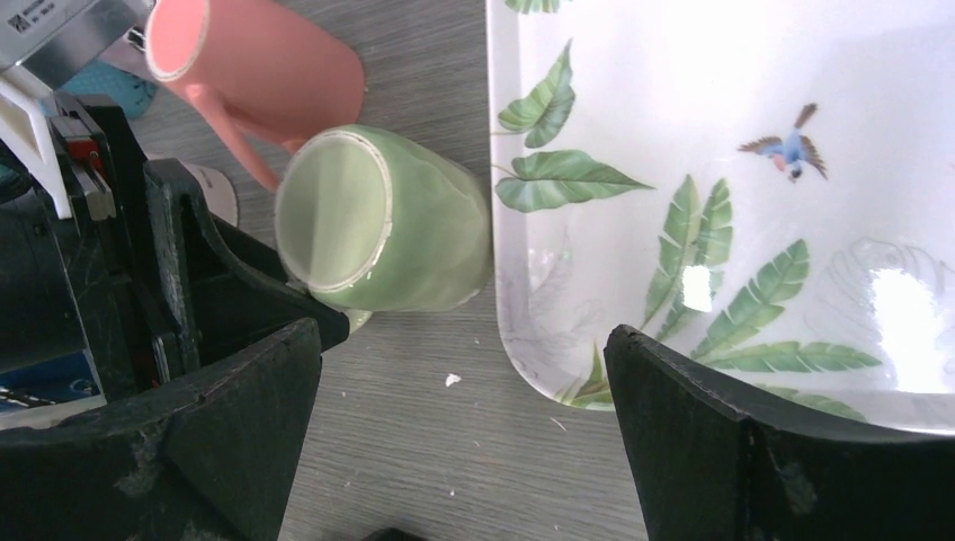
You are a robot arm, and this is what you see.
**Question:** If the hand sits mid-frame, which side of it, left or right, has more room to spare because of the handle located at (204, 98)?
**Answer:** Right.

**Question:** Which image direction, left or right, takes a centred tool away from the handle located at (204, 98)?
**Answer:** Right.

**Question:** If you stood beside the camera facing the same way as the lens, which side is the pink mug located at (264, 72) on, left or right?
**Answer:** Left.

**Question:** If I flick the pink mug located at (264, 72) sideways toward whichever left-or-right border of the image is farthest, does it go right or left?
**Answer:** Right.

